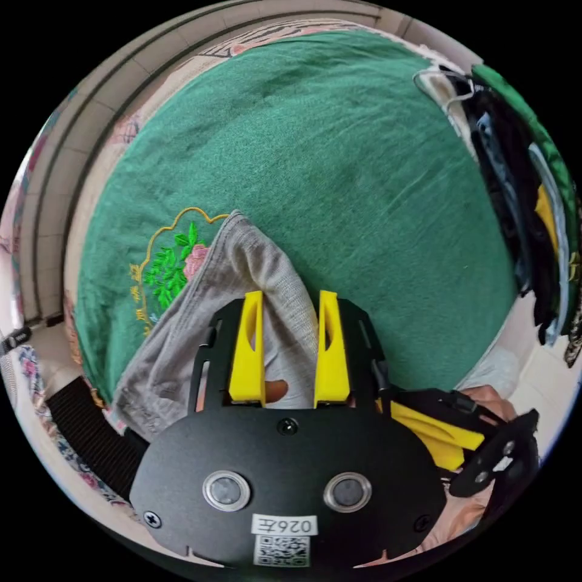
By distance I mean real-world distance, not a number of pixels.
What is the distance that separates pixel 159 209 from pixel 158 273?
125 mm

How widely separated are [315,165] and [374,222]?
125mm

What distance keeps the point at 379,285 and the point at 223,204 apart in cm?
27.8

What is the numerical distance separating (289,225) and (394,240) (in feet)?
0.542

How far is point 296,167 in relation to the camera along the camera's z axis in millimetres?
214

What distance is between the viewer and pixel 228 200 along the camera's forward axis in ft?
0.763

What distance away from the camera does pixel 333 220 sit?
23.1cm

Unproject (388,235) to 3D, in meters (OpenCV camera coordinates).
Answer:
(0.147, -0.093, 0.229)

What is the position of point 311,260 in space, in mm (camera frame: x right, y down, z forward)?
(27, -51, 247)

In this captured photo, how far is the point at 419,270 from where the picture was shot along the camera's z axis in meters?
0.238

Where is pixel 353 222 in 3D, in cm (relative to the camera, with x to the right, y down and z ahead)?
(9.0, -10.8, 22.9)

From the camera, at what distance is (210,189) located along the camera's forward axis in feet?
0.751

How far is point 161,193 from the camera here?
0.754 feet

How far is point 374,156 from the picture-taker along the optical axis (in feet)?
0.654

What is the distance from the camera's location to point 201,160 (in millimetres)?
216

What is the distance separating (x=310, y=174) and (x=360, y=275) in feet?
0.559

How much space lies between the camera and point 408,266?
0.780 ft

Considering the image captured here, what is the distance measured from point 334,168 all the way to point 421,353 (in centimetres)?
36.9
